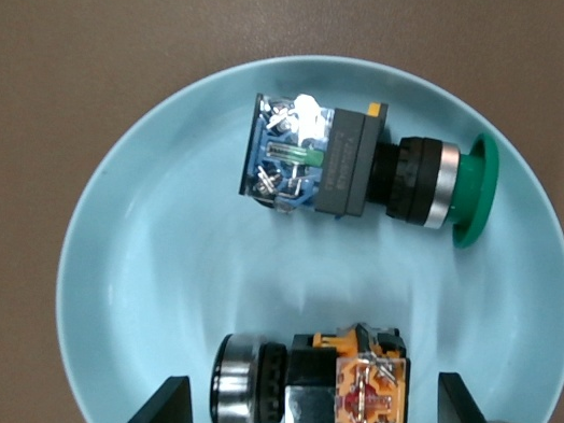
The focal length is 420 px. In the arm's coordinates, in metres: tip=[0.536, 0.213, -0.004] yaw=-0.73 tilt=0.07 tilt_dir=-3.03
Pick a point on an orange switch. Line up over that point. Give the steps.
Orange switch: pixel (319, 398)
Where the gripper would land: (317, 383)
Error right in the image ≈ 0.003 m
Error up in the image ≈ 0.007 m, after correcting for the viewing angle (in raw pixels, the point is below the landing spot)
Image right, in the arm's axes = (cos(yaw), sin(yaw)) = (cos(-0.73), sin(-0.73)) = (0.745, -0.667)
Image up, in the arm's axes = (-sin(yaw), cos(yaw)) = (0.667, 0.745)
Move = error right * image right + error up * image up = 0.003 * (0.745, -0.667) + 0.007 * (0.667, 0.745) = (0.007, 0.003) m
Target = tip + move = (0.536, 0.213) + (0.007, 0.003) = (0.543, 0.216) m
Distance to move = sqrt(0.007^2 + 0.003^2) = 0.008 m
Lined up before the move (within 0.02 m)? 0.008 < 0.02, so yes
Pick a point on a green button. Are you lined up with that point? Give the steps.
Green button: pixel (362, 168)
Where the gripper would land: (317, 383)
Error right in the image ≈ 0.018 m
Error up in the image ≈ 0.083 m
Image right, in the arm's axes = (cos(yaw), sin(yaw)) = (cos(-0.73), sin(-0.73)) = (0.745, -0.667)
Image up, in the arm's axes = (-sin(yaw), cos(yaw)) = (0.667, 0.745)
Move = error right * image right + error up * image up = 0.018 * (0.745, -0.667) + 0.083 * (0.667, 0.745) = (0.069, 0.050) m
Target = tip + move = (0.536, 0.213) + (0.069, 0.050) = (0.605, 0.263) m
Distance to move = sqrt(0.069^2 + 0.050^2) = 0.085 m
Lined up (within 0.02 m)? 0.085 >= 0.02, so no
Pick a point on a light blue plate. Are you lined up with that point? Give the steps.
Light blue plate: pixel (137, 285)
Where the gripper would land: (317, 383)
Error right in the image ≈ -0.072 m
Error up in the image ≈ 0.038 m
Image right, in the arm's axes = (cos(yaw), sin(yaw)) = (cos(-0.73), sin(-0.73)) = (0.745, -0.667)
Image up, in the arm's axes = (-sin(yaw), cos(yaw)) = (0.667, 0.745)
Move = error right * image right + error up * image up = -0.072 * (0.745, -0.667) + 0.038 * (0.667, 0.745) = (-0.028, 0.076) m
Target = tip + move = (0.536, 0.213) + (-0.028, 0.076) = (0.508, 0.289) m
Distance to move = sqrt((-0.028)^2 + 0.076^2) = 0.081 m
Lined up (within 0.02 m)? 0.081 >= 0.02, so no
